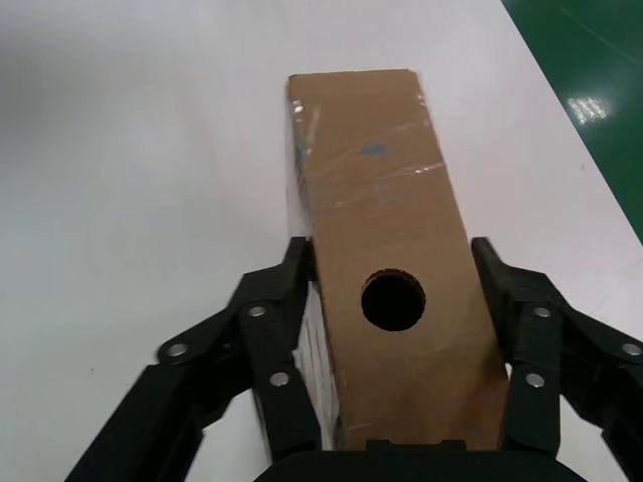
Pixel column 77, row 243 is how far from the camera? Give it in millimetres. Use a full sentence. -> Pixel column 77, row 243 sits 357 mm from the camera.
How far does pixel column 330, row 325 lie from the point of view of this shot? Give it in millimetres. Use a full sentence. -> Looking through the camera, pixel column 330, row 325 is about 127 mm away.
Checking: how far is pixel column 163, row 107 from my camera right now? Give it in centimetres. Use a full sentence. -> Pixel column 163, row 107 sits 40.7 cm from the camera.
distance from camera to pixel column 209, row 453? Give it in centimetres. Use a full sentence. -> Pixel column 209, row 453 lies at roughly 29.6 cm from the camera.
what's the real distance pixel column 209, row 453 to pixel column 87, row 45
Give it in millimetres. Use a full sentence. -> In the real scene, pixel column 209, row 453 and pixel column 87, row 45 are separated by 385 mm, point to point.
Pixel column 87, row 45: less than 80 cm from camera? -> Yes.
